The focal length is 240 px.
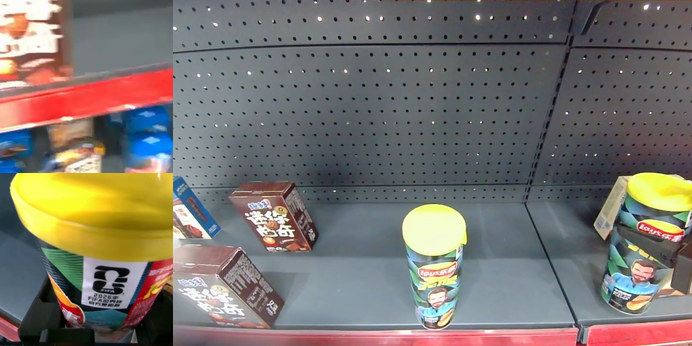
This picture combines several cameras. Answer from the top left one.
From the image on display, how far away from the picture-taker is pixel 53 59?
247mm

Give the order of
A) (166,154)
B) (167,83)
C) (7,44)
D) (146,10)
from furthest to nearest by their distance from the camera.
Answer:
(166,154), (146,10), (167,83), (7,44)

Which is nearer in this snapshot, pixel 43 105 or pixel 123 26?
pixel 43 105

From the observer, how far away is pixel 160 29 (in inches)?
13.58

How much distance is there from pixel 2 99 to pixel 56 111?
0.206 feet

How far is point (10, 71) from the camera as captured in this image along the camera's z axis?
24.4cm

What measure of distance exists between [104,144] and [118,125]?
7.5cm

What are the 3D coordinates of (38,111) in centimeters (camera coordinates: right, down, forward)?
(-5.6, 2.9, 27.3)

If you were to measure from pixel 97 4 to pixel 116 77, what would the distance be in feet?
0.541

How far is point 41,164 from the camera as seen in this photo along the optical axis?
63.4 centimetres

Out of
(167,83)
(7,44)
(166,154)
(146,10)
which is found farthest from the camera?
(166,154)

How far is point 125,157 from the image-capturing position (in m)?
0.602

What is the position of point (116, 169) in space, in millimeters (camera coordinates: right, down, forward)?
(80, 221, 634)

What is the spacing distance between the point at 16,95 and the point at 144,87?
5.91 inches

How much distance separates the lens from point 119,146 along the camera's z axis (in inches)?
26.81

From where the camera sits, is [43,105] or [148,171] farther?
[148,171]

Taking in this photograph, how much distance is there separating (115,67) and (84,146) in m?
0.265

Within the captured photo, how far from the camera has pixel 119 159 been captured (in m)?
0.655

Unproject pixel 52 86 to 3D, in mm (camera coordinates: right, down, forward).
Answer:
(-39, 0, 268)

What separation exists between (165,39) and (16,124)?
22.3cm

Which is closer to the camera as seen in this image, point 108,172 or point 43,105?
point 43,105

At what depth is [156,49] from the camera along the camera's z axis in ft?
1.032

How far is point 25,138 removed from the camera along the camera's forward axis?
60.1 centimetres
